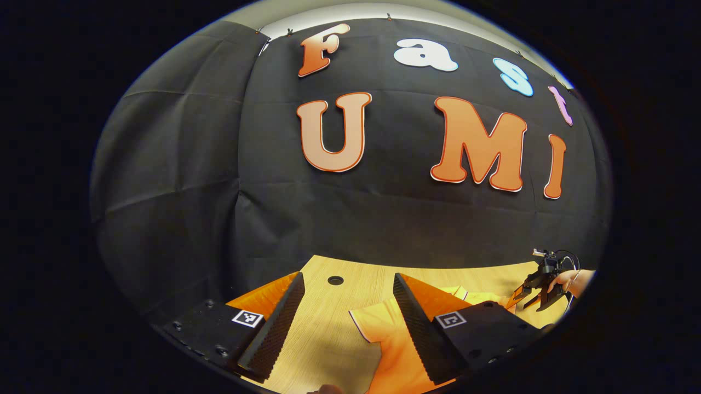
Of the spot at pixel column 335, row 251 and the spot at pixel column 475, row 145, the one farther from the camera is the spot at pixel column 335, row 251.
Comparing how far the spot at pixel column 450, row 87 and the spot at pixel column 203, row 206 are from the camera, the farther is the spot at pixel column 203, row 206.
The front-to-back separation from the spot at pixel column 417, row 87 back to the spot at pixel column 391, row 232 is 7 in.
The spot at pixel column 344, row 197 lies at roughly 25 in from the camera.
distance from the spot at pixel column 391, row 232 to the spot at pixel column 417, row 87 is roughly 23 in
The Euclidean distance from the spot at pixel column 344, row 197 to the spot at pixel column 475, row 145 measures 20 in.
